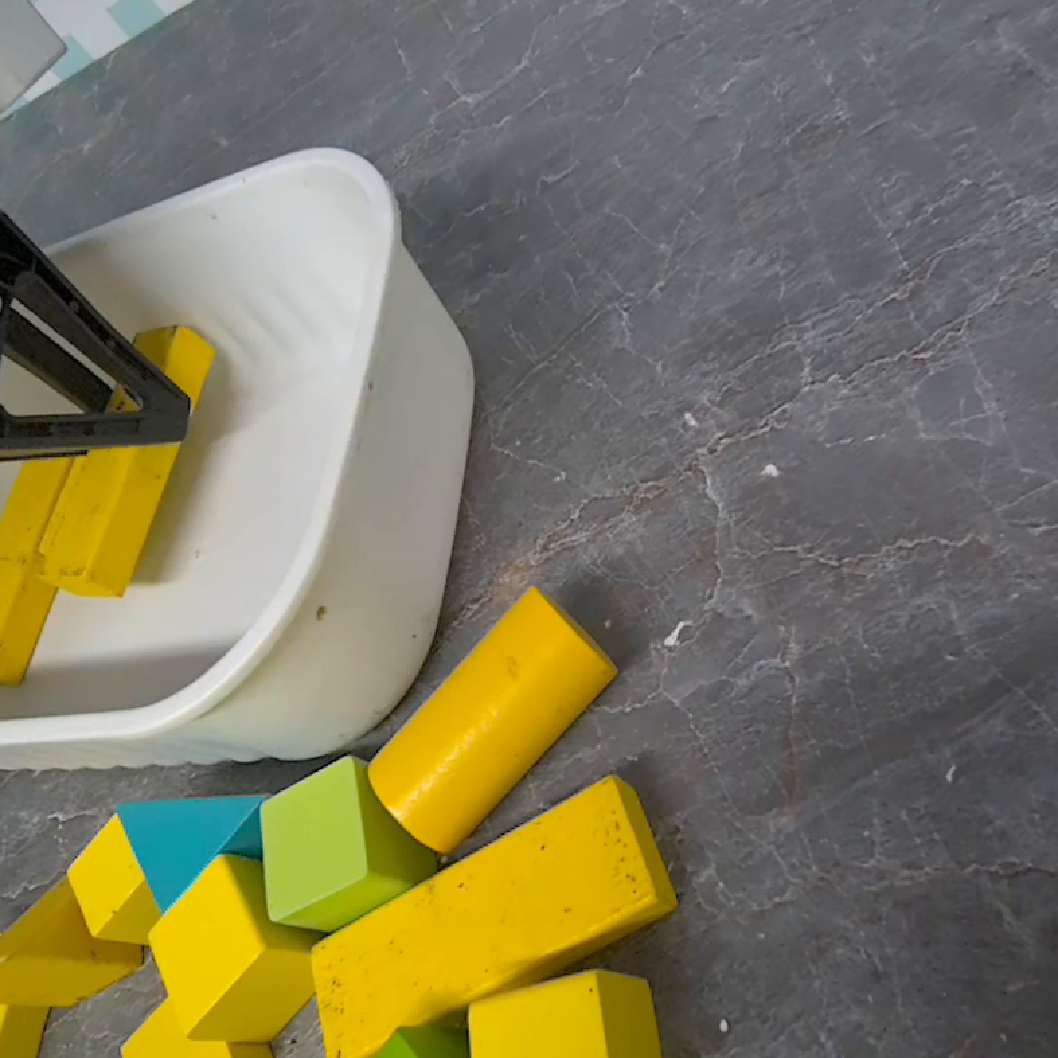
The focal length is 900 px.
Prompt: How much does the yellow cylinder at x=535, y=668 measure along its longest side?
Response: 2.4 in.

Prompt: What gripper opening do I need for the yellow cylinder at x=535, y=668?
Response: 1.1 in.

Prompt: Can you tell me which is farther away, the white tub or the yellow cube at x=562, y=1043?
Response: The white tub.

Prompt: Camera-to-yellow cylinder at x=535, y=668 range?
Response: 8.5 in.

